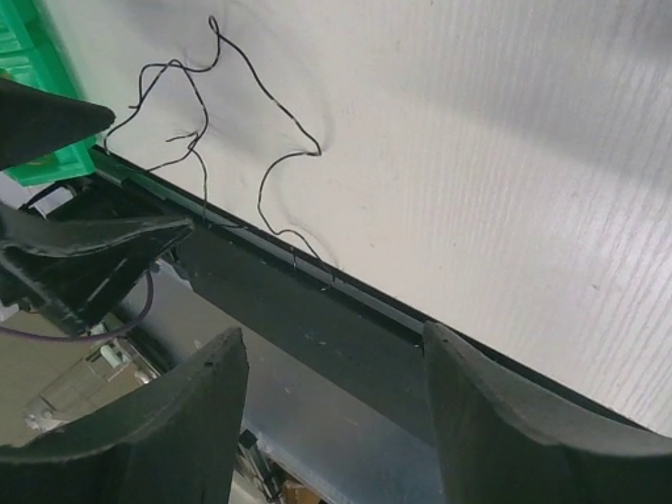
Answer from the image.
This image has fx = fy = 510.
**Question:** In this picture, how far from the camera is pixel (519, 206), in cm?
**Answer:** Approx. 23.7 cm.

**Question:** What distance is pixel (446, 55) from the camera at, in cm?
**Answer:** Approx. 21.4 cm.

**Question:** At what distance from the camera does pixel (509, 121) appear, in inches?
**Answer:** Approx. 8.4 in.

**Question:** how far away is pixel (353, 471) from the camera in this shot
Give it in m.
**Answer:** Approx. 0.633 m.

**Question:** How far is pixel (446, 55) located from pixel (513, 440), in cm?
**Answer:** Approx. 17.9 cm.

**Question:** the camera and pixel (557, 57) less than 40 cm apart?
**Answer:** Yes.

